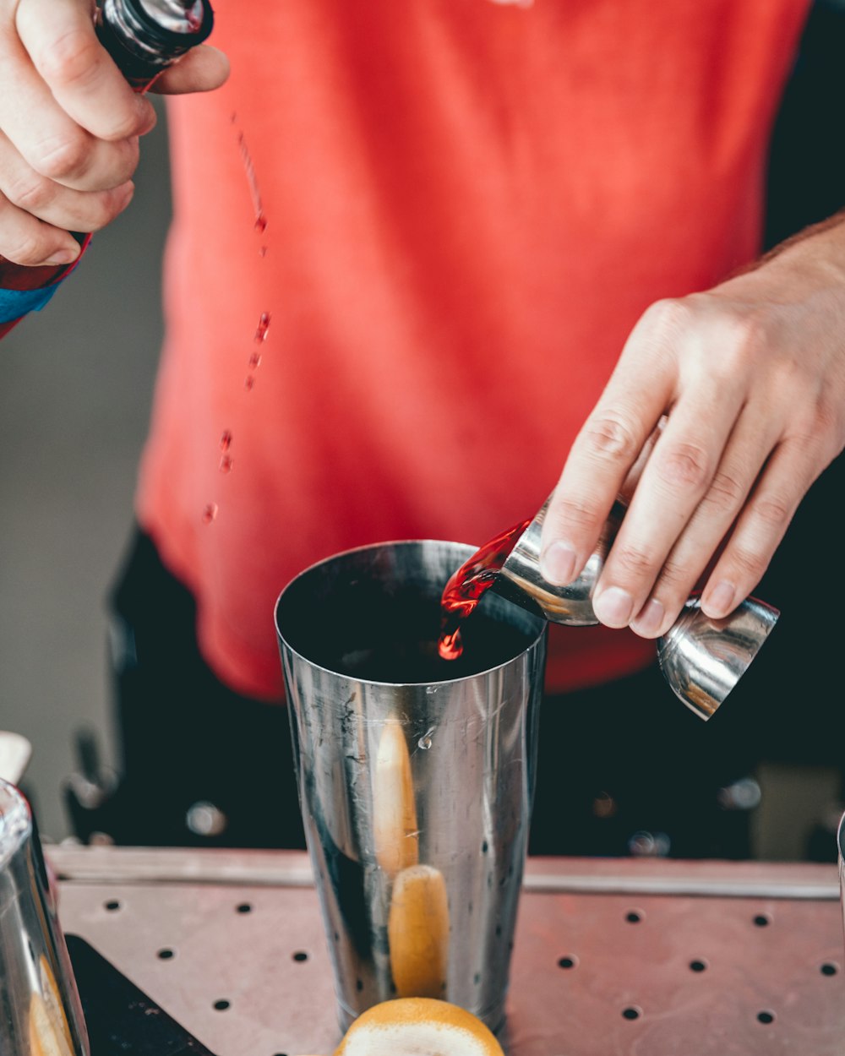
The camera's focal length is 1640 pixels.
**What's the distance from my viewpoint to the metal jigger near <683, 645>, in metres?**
0.57 m

